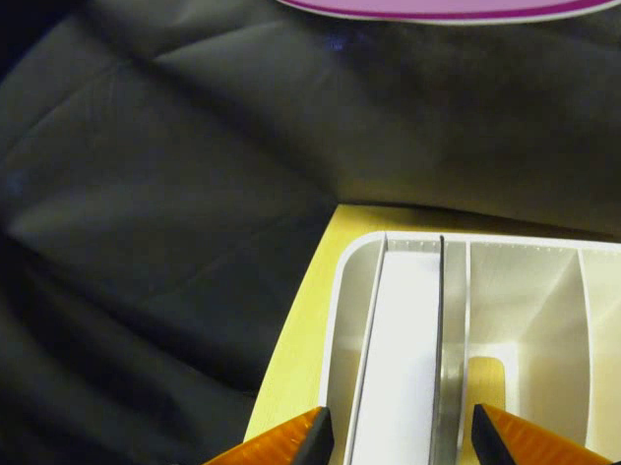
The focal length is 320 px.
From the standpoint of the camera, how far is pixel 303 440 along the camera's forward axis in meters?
0.098

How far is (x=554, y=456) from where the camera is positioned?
0.173ft

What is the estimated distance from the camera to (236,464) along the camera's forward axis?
0.079 meters

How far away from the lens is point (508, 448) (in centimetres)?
6.8
